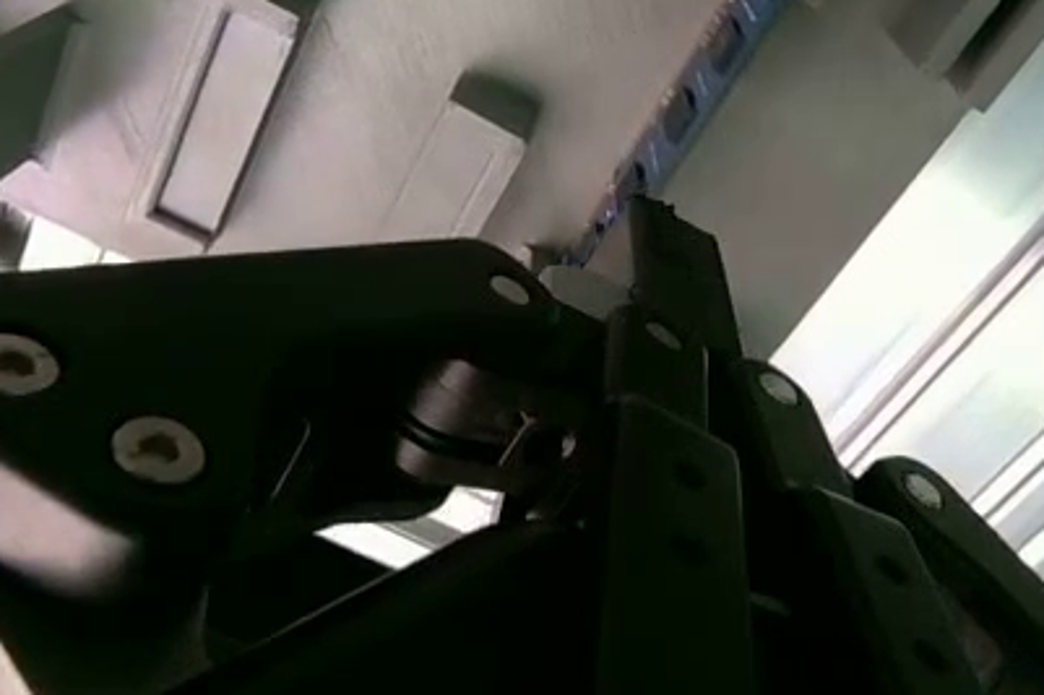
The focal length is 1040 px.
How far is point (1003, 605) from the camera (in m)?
0.11
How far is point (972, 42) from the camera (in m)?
0.18
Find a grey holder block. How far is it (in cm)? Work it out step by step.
Pixel: (261, 6)
Edges: (178, 79), (266, 117)
Span in pixels = sqrt((266 - 178)^2 + (117 - 79)^2) = 96 px
Real span: about 1.7 cm
Distance from the camera = focal length * real span / span in pixels = 1040 * 1.7 / 96 = 18.4 cm
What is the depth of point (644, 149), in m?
0.20
